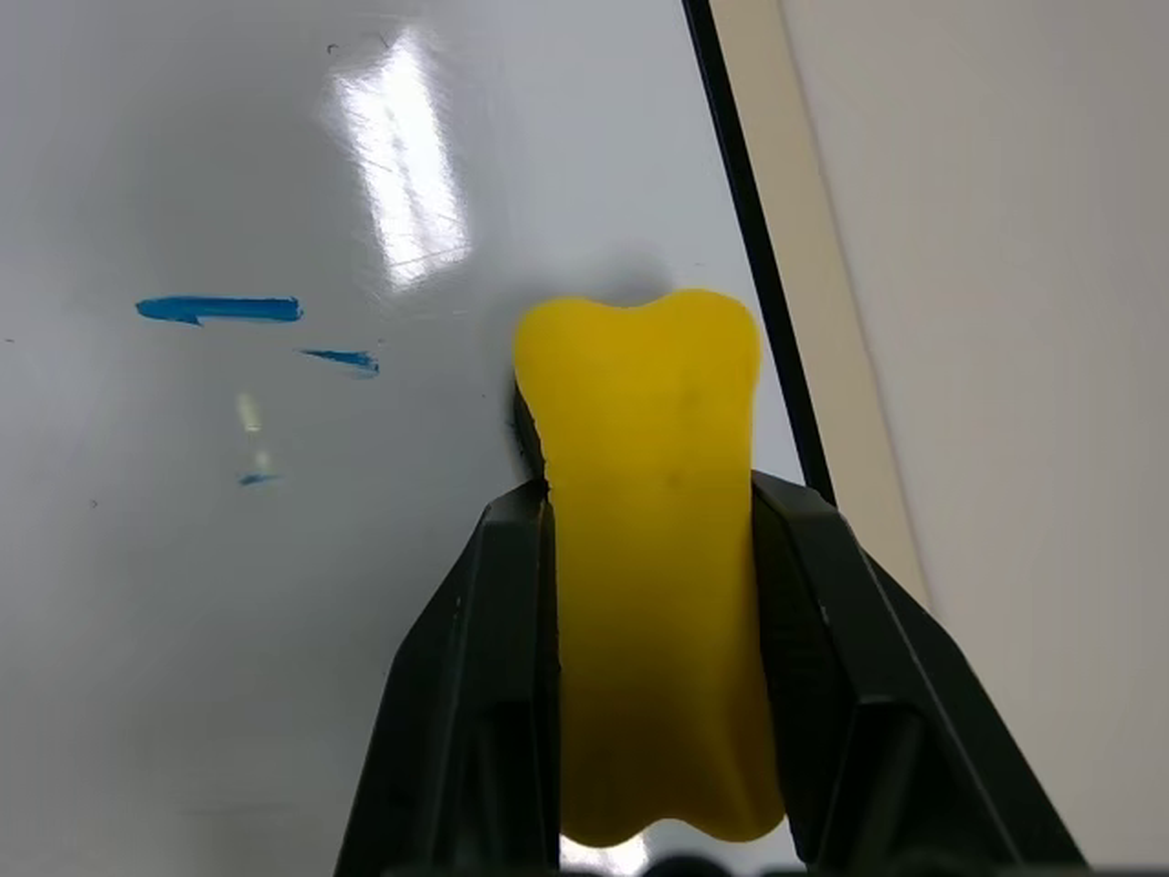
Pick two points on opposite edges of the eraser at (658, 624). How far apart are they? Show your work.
Real size ≈ 6.1 cm
Edges: (634, 308), (673, 816)
Apparent size = sqrt((673 - 634)^2 + (816 - 308)^2) = 509 px
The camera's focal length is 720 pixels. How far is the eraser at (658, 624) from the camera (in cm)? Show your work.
Distance = focal length * real size / apparent size = 720 * 6.1 / 509 = 8.6 cm
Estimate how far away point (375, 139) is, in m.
0.096
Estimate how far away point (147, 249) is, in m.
0.090
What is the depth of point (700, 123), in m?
0.107
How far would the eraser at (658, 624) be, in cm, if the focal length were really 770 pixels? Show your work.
Distance = focal length * real size / apparent size = 770 * 6.1 / 509 = 9.2 cm
